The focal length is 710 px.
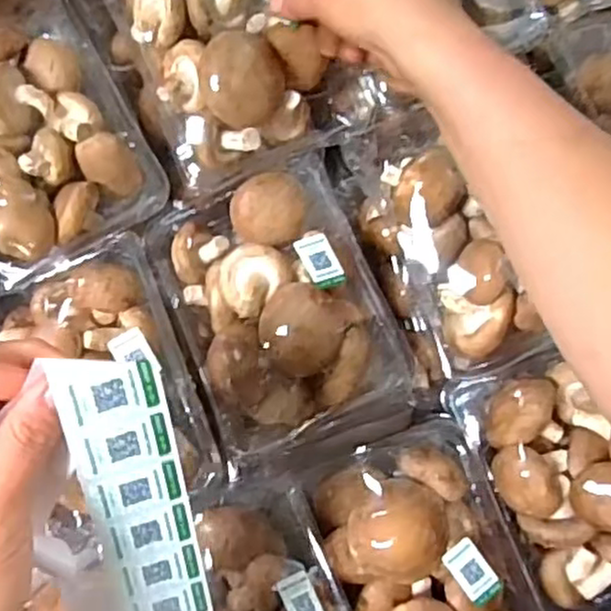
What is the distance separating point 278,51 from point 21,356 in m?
0.268

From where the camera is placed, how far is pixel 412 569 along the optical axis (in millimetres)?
408

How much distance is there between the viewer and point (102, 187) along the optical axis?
0.441m

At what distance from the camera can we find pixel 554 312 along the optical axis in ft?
1.098

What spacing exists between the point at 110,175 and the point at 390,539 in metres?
0.275

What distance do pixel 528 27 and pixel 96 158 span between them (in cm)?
28.5

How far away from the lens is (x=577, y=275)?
32.0 cm

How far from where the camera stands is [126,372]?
0.865ft

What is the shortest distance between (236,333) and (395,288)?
0.429 feet

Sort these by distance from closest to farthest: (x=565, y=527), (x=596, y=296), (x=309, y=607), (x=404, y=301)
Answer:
(x=596, y=296)
(x=309, y=607)
(x=565, y=527)
(x=404, y=301)

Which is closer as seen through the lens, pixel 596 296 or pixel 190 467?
pixel 596 296

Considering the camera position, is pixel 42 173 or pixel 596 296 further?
pixel 42 173

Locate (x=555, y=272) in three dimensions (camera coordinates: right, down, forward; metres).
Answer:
(0.111, -0.014, 0.327)

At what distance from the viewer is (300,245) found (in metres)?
0.427

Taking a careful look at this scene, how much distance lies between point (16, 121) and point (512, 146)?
0.965 ft

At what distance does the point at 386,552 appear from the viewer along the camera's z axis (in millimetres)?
410

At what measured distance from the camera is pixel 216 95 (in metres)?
0.424

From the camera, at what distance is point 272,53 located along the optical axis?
43.8 centimetres

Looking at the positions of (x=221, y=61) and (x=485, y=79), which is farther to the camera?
(x=221, y=61)

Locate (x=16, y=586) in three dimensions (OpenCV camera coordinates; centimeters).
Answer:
(-10.4, 10.1, 24.6)

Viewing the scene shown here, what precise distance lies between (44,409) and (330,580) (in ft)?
0.772

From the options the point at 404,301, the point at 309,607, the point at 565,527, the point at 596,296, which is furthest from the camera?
the point at 404,301

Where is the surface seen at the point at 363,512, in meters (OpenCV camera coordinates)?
(0.034, 0.123, 0.418)
